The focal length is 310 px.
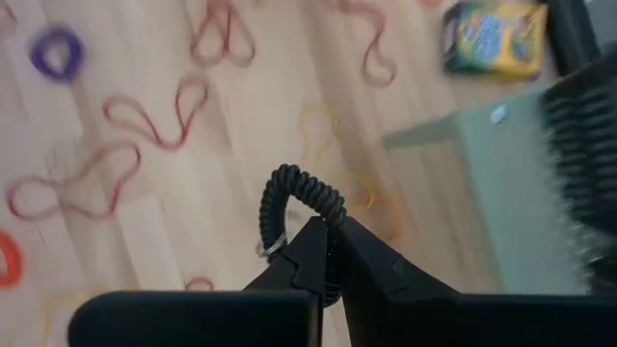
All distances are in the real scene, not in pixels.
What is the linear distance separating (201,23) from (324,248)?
1.087 ft

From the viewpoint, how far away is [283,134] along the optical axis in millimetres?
338

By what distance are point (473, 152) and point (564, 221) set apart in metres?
0.076

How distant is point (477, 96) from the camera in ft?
1.175

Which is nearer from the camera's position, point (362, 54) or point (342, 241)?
point (342, 241)

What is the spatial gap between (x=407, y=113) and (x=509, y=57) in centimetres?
12.3

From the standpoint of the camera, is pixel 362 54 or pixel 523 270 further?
pixel 362 54

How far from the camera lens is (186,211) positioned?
32.8cm

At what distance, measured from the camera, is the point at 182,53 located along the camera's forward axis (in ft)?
1.082

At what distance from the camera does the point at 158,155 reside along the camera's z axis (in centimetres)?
32.7

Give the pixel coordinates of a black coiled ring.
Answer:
[300,197]

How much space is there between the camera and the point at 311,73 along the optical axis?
34.2cm

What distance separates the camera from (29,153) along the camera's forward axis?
1.035 ft

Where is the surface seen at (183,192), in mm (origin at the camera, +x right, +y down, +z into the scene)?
(-130, 17, 329)

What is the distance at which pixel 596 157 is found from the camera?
169 millimetres

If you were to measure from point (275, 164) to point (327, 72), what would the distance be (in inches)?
4.56

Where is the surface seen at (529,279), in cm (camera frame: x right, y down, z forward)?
(14.3, 6.6, 19.8)

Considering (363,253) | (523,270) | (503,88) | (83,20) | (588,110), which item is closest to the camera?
(363,253)
